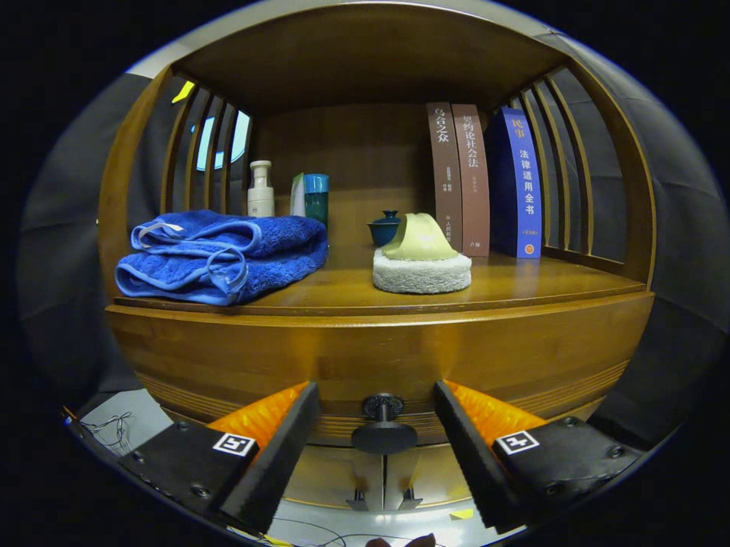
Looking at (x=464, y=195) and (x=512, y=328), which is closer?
(x=512, y=328)

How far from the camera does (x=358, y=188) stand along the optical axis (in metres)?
0.45

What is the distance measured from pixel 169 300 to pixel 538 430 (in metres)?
0.24

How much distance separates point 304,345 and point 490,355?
4.10 inches

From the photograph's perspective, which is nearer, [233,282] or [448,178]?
[233,282]

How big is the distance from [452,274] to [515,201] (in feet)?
0.71

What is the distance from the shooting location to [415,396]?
0.13 metres

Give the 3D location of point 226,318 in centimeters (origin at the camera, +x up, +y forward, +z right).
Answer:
(-3.0, 13.2, -8.4)

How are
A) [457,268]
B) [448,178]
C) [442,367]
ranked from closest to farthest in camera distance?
[442,367], [457,268], [448,178]

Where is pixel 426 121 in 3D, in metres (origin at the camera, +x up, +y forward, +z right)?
(0.359, 0.406, 0.118)

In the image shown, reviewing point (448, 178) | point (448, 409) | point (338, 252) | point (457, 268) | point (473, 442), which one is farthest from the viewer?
point (338, 252)

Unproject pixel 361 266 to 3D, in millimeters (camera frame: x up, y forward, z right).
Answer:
(9, 265, -4)

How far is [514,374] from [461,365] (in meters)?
0.04

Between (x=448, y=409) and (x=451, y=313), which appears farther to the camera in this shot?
(x=451, y=313)

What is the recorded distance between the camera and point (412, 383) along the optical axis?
0.417 ft

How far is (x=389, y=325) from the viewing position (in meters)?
0.12

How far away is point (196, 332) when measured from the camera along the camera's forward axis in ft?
0.42

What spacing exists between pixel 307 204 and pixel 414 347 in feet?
0.98

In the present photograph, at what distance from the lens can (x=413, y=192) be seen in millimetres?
440

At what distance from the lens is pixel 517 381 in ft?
0.41

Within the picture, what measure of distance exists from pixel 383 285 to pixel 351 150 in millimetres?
383

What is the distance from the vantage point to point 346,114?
41.0 cm

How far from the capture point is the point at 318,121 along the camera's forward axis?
0.41 m
